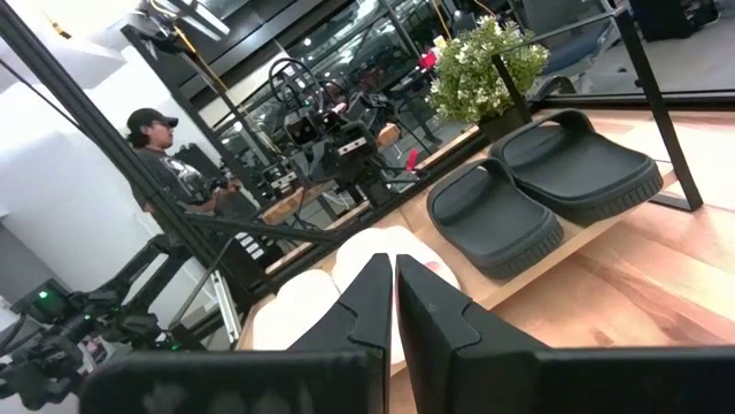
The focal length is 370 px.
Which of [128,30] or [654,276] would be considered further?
[128,30]

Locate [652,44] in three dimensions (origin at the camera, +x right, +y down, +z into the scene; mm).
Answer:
(2381, -1319, 3059)

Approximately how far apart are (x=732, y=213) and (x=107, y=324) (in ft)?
3.28

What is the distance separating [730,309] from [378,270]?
273 mm

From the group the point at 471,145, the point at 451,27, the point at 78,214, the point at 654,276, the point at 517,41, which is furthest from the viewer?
the point at 451,27

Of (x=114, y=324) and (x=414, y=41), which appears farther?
(x=414, y=41)

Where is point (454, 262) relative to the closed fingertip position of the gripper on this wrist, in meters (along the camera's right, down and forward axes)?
(0.081, 0.043, 0.278)

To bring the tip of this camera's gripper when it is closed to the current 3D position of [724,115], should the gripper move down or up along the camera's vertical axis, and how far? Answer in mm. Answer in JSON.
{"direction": "up", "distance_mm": 112}

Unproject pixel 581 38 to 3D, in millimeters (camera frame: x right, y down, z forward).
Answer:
(1542, -1178, 2640)

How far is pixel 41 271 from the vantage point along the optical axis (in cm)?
354.3

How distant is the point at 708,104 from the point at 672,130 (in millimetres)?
199

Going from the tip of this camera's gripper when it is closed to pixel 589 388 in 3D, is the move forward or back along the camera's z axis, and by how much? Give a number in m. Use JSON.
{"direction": "back", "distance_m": 0.074}

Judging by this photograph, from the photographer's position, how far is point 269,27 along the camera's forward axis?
15.738 ft

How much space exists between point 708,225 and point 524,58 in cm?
33.5

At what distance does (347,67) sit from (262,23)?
4.087ft

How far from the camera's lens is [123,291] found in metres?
0.82

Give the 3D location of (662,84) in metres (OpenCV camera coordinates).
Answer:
(1.933, -0.776, 2.407)

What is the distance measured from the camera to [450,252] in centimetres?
41.1

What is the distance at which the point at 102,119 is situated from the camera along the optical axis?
69.2 centimetres

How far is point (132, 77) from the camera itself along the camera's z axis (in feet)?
12.44

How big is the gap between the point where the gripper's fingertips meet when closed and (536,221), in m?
0.23

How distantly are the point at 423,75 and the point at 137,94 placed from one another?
313.0 centimetres

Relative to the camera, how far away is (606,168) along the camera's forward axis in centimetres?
30.8

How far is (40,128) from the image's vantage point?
11.390ft

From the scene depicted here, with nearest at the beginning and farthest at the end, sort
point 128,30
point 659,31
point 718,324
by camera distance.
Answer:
point 718,324 → point 128,30 → point 659,31

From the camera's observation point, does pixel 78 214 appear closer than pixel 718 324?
No

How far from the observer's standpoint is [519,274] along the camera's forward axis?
29.8 centimetres
